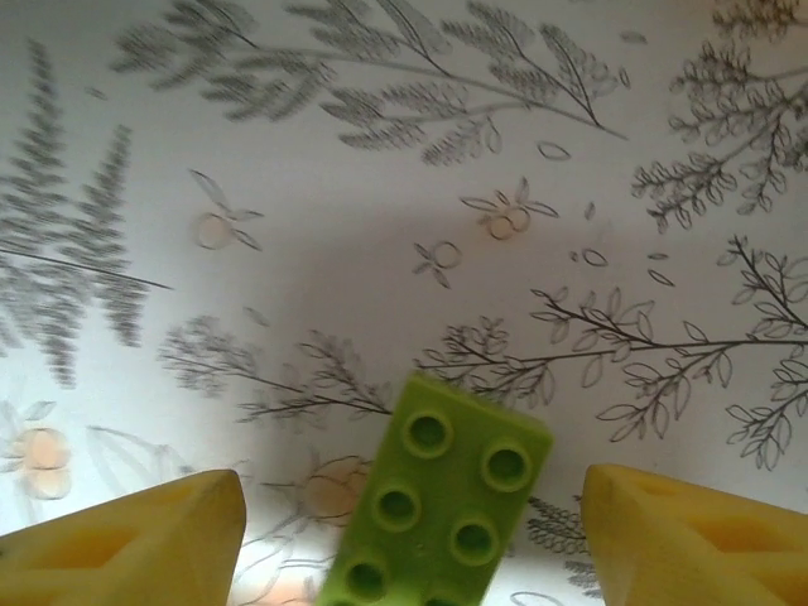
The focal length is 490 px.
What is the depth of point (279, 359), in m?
0.110
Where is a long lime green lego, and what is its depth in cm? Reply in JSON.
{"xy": [436, 505], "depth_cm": 9.7}
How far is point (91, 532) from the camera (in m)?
0.070
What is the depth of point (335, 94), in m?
0.105
